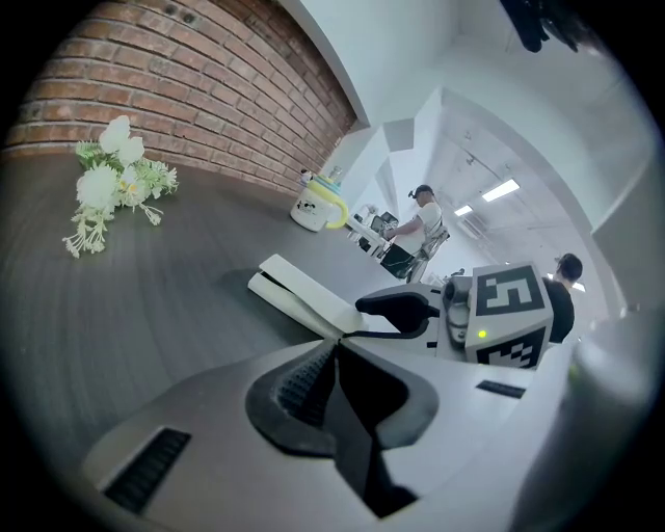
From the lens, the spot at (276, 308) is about 18.1 centimeters away.
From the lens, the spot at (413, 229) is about 149.6 centimeters away.
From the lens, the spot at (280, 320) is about 17.0 centimeters away.
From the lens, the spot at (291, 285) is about 18.7 centimeters away.
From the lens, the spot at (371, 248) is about 165.7 centimeters away.
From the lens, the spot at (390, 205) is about 317.9 centimeters away.
